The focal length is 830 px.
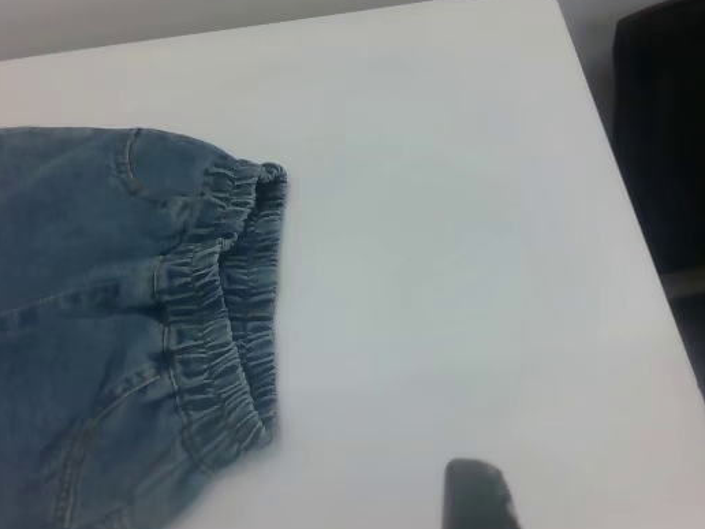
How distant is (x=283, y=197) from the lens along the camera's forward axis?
56.1 centimetres

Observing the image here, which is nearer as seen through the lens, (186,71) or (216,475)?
(216,475)

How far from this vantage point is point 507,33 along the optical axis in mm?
630

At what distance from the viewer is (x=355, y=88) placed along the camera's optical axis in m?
0.61

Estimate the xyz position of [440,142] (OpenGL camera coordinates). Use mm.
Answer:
(60, 83, -575)

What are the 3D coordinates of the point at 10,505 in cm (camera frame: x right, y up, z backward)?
(-19.0, -13.4, -45.7)

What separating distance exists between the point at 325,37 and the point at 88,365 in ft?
1.03

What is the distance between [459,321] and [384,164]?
134mm

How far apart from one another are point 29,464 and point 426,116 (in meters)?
0.34

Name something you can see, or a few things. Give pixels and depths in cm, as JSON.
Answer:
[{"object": "waistband", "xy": [231, 315], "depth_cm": 51.1}]

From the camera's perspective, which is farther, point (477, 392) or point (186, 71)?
point (186, 71)

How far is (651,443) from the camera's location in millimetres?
437

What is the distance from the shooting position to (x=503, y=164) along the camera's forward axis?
1.828 feet

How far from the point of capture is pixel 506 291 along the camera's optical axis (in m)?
0.50

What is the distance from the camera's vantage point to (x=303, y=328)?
1.662 ft

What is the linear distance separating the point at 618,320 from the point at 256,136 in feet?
0.92

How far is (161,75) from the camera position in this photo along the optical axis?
64.6 cm
